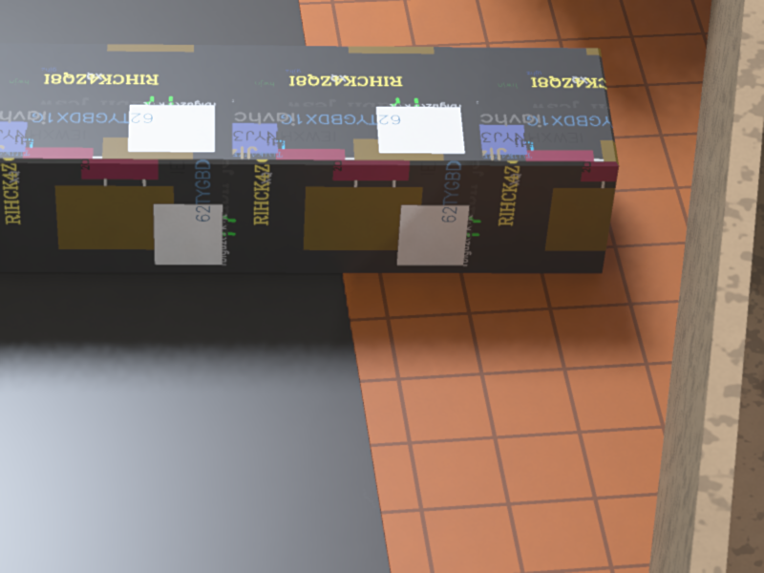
Estimate how far from the lens the point at (277,227) is. No need to be exact. Say it as you would aloud.
sixty-one centimetres

Could you check if the point at (689,168) is closer to the camera than 160 centimetres? (yes/no)
yes

Give me the depth of the point at (503,497). No need to be exact. Say it as you would aloud.
fifty-eight centimetres

